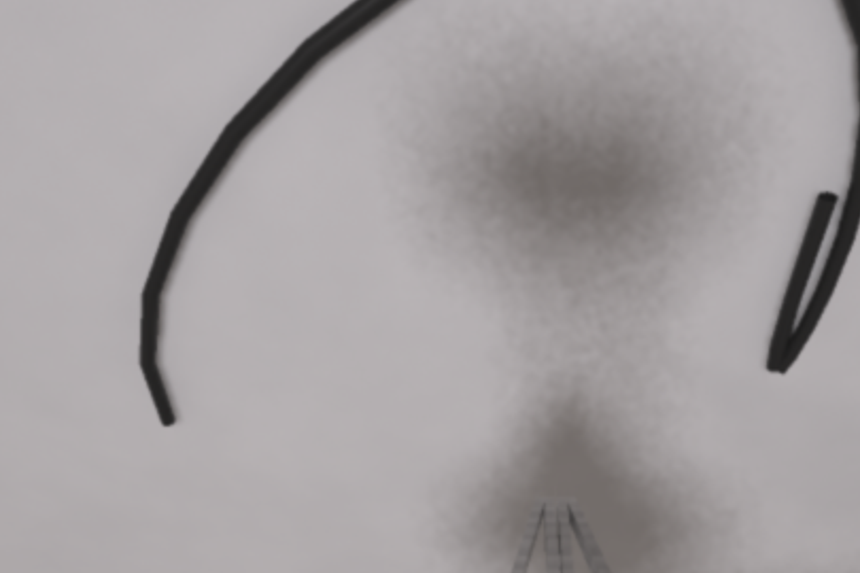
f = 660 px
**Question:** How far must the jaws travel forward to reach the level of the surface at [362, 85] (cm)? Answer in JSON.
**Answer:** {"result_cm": 7.5}

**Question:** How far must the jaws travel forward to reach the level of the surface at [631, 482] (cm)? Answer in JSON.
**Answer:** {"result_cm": 7.9}

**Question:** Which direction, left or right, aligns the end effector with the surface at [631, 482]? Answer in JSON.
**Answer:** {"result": "right"}

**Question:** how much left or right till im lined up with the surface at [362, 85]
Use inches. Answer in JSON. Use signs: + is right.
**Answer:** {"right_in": -1.7}

